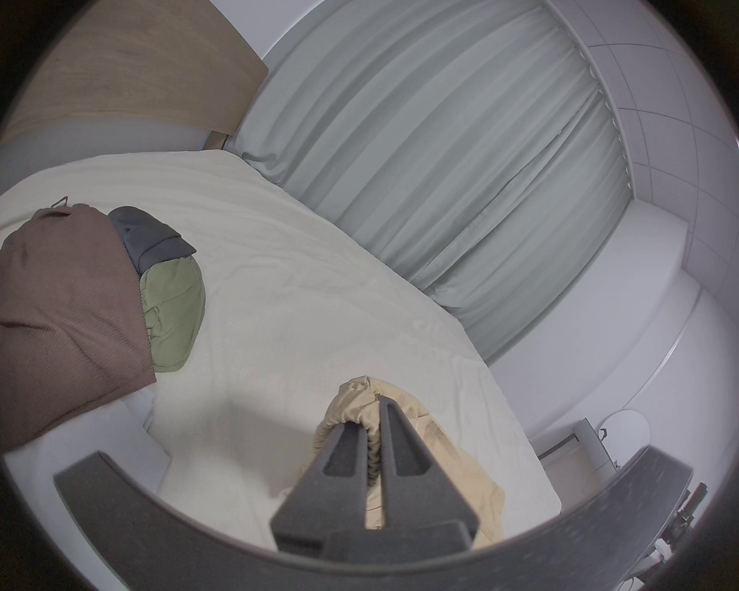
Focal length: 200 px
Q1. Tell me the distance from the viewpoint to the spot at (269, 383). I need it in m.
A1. 0.23 m

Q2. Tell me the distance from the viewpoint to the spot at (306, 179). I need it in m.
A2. 0.94 m

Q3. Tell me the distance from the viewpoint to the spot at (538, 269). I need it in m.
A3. 1.33 m

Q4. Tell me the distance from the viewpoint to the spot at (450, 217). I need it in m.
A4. 1.13 m

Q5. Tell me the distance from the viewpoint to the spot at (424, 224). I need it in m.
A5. 1.14 m

